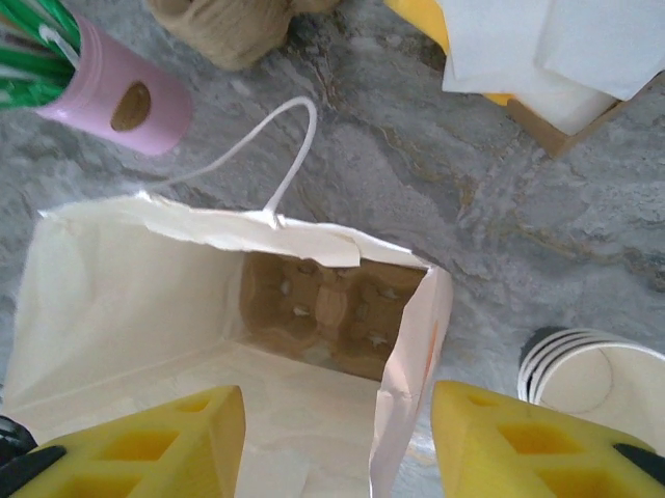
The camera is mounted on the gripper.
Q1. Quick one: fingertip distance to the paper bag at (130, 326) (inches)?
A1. ~9.1 in

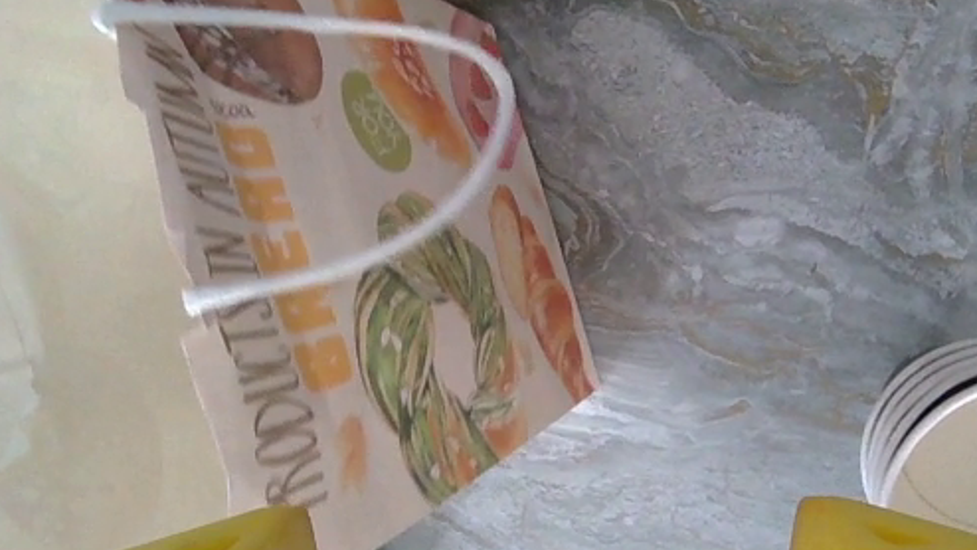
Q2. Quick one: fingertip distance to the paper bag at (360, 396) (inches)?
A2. ~5.0 in

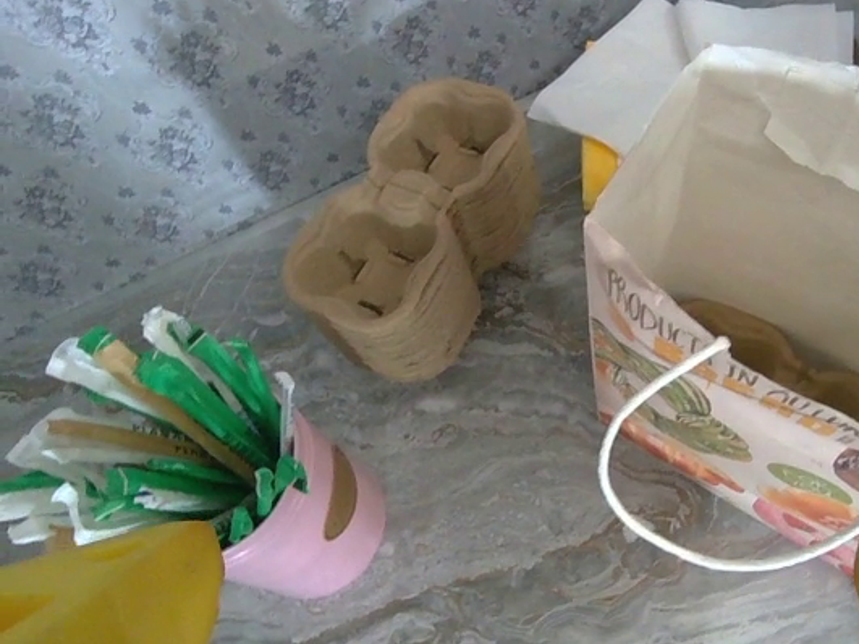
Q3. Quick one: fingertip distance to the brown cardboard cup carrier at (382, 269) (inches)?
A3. ~15.5 in

